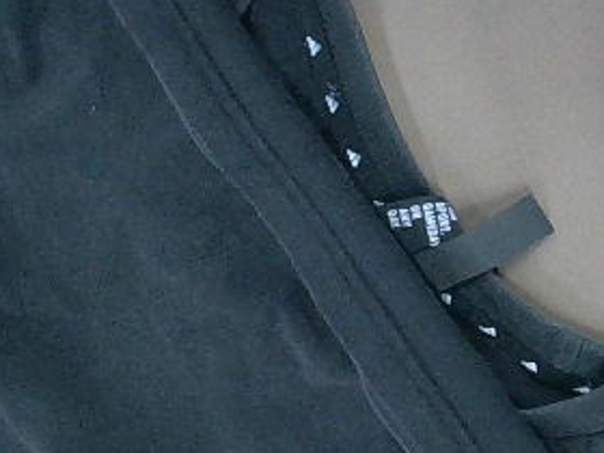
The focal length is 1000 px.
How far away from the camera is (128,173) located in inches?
15.38

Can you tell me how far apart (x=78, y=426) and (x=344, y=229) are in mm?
177

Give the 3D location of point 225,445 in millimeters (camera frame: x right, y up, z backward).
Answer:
(-32, -91, -409)

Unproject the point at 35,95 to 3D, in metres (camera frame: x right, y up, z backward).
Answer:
(-0.105, 0.051, -0.403)

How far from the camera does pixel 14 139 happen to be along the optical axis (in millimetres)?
413

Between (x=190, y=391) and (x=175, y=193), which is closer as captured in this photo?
(x=175, y=193)

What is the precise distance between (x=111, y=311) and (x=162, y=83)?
114 mm

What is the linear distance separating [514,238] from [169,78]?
0.129 m

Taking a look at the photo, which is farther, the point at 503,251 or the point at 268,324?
the point at 268,324

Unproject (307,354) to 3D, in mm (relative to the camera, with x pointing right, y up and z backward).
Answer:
(2, -48, -371)

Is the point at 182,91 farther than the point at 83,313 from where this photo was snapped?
No

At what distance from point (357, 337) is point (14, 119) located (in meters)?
0.172

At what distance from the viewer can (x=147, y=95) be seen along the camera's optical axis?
14.95 inches

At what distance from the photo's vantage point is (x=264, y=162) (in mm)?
344

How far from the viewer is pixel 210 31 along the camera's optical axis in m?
0.346

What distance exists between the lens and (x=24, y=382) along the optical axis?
45.1 centimetres

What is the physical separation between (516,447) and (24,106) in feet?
0.762

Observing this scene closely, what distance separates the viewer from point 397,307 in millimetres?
338

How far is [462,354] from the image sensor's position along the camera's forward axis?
1.102ft

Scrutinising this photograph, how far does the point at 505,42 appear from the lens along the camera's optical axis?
0.323 meters

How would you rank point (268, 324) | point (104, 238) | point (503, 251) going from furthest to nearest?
point (104, 238), point (268, 324), point (503, 251)

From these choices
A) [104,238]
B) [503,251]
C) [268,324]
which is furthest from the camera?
[104,238]
